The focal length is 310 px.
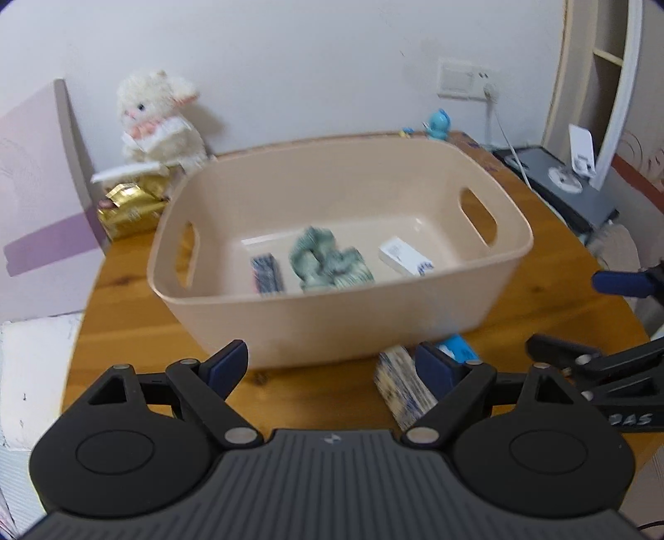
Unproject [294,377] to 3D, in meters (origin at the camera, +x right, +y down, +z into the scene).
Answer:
(-0.036, 0.094, 0.270)

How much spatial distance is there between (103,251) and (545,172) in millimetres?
1053

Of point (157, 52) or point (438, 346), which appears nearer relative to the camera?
point (438, 346)

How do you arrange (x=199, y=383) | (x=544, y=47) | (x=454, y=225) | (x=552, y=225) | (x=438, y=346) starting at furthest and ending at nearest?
1. (x=544, y=47)
2. (x=552, y=225)
3. (x=454, y=225)
4. (x=438, y=346)
5. (x=199, y=383)

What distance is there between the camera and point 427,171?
35.0cm

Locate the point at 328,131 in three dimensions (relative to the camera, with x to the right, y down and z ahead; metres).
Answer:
(-0.011, -0.304, 0.618)

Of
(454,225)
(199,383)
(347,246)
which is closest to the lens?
(199,383)

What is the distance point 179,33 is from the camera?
389 millimetres

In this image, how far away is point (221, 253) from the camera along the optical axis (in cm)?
35.7

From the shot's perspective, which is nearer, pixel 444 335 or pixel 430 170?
pixel 444 335

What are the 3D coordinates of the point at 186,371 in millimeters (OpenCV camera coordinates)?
(-48, 32, 89)

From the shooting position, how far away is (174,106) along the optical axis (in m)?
0.422

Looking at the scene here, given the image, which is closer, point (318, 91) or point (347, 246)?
point (347, 246)

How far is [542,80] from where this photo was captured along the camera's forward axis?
22.75 inches

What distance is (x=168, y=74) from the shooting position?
17.36 inches

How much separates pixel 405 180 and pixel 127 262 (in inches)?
15.90

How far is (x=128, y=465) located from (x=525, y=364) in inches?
12.78

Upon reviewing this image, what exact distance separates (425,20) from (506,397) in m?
0.687

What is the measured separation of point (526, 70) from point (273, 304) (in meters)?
0.849

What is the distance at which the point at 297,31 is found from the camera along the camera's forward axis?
448 millimetres

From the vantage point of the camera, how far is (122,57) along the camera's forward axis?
1.241ft

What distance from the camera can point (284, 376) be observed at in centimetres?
27.0

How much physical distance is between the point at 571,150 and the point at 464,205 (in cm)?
37.2
